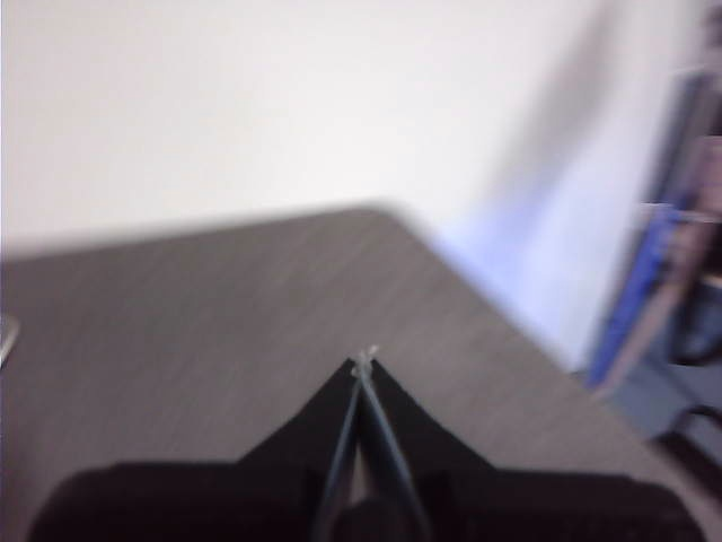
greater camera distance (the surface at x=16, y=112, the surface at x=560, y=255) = surface at x=560, y=255
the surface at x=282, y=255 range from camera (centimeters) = 68.0
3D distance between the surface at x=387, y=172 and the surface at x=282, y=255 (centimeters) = 22.2
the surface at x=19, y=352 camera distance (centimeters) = 49.6
